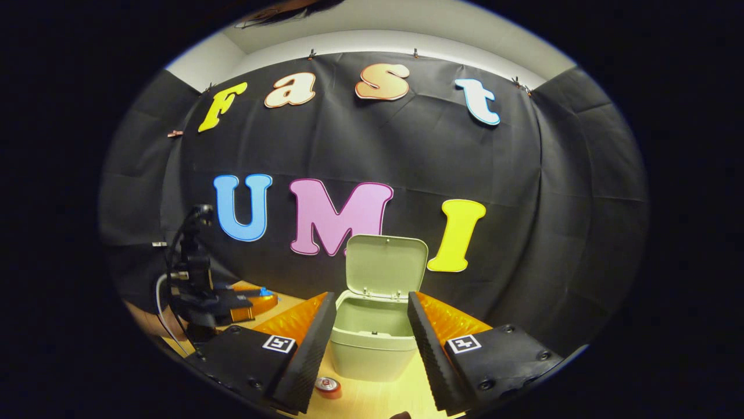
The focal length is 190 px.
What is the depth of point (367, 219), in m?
0.588
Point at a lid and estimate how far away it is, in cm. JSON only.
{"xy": [386, 258], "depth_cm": 43.1}
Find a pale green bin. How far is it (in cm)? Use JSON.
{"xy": [373, 342], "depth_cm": 26.0}
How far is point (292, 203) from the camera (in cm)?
59.5
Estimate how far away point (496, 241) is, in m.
0.578
